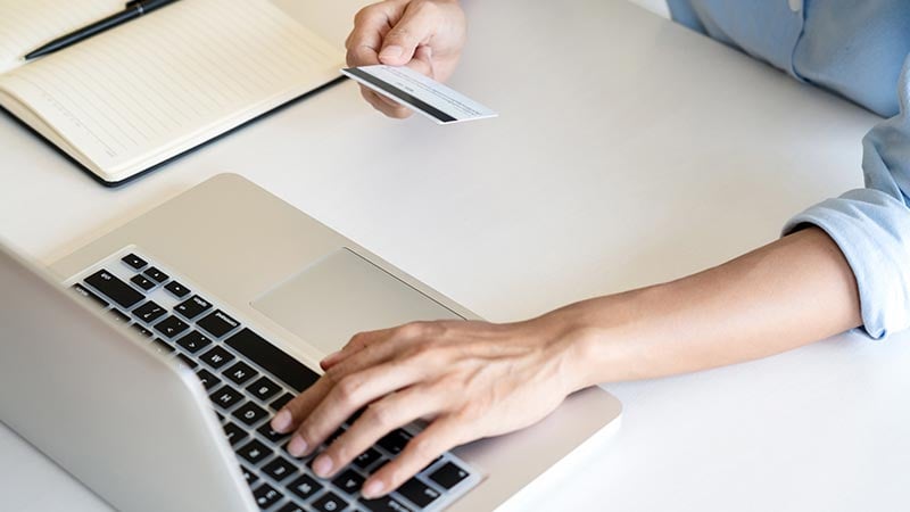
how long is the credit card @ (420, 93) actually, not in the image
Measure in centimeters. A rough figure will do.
About 9cm.
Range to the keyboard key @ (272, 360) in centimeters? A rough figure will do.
Depth: 103cm.
